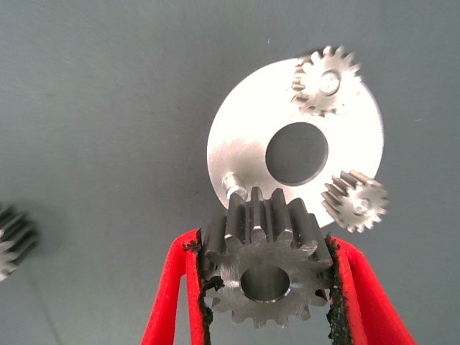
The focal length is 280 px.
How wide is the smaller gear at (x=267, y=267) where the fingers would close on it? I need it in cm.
around 3.8 cm

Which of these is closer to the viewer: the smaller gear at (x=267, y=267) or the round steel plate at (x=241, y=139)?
the smaller gear

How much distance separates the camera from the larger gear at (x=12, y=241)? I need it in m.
around 0.210 m

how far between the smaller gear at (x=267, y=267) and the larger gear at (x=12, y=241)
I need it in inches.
around 8.5 in

